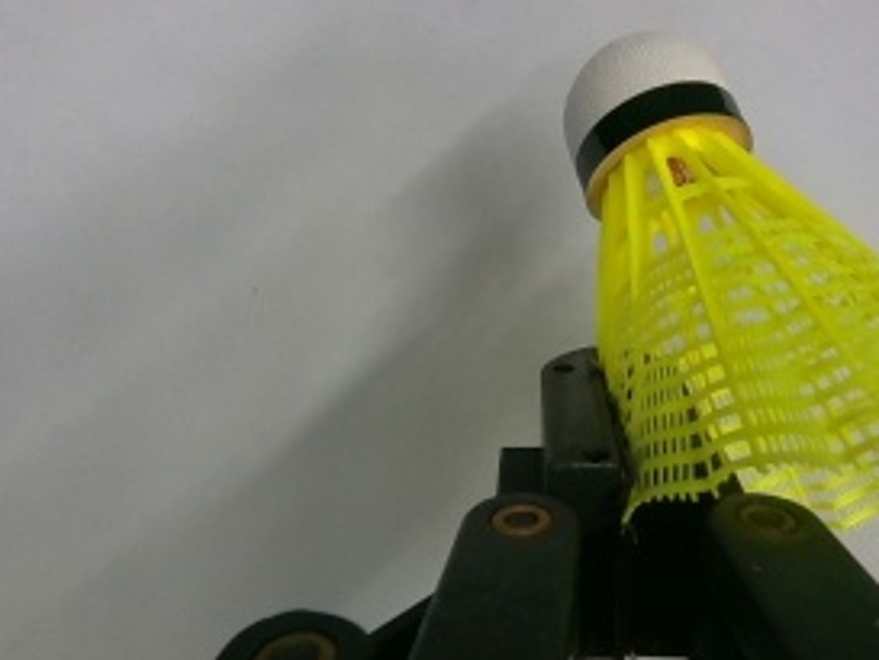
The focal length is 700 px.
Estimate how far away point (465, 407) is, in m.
0.145
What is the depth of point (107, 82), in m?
0.141
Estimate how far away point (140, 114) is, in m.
0.141
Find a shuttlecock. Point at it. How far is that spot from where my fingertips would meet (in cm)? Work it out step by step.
Where the fingertips would meet: pixel (597, 433), depth ~ 11.4 cm
Shuttlecock: pixel (755, 352), depth ~ 8.4 cm
Ahead = object depth - fingertip depth = 8.4 - 11.4 = -3.0 cm
Right of the fingertips ~ 1.6 cm
Down from the fingertips ~ -1.2 cm
Straight-line distance = sqrt(ahead**2 + right**2 + down**2) = sqrt((-3.0)**2 + 1.6**2 + (-1.2)**2) = 3.6 cm
